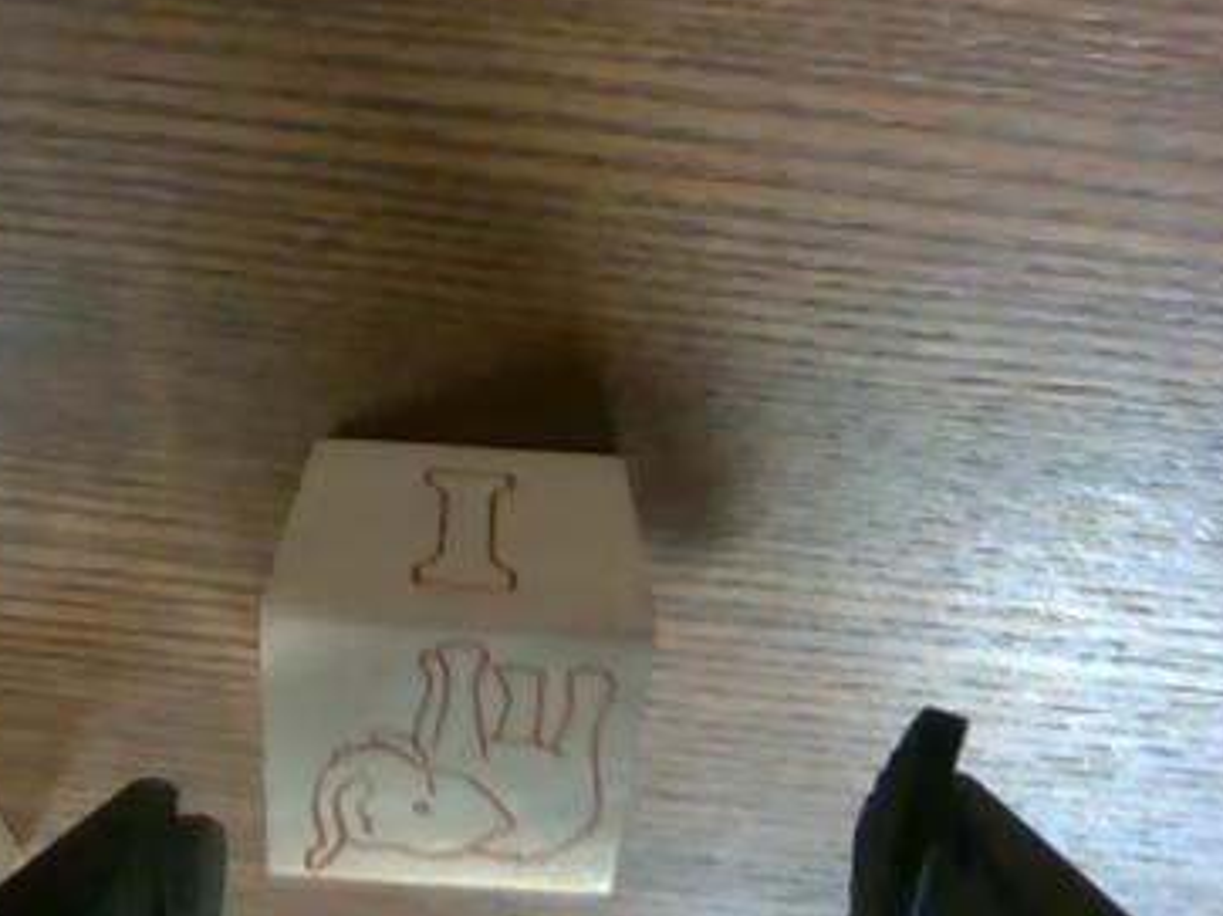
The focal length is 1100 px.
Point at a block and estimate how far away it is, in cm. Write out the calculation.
Pixel: (457, 599)
Edges: (441, 882), (468, 450)
Span in pixels = √((468 − 441)² + (882 − 450)²) = 433 px
True span ≈ 3.9 cm
Depth = focal length × true span / span in pixels = 1100 × 3.9 / 433 = 9.9 cm
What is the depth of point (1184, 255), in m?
0.101
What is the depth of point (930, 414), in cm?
10.8
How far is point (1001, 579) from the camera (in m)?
0.116
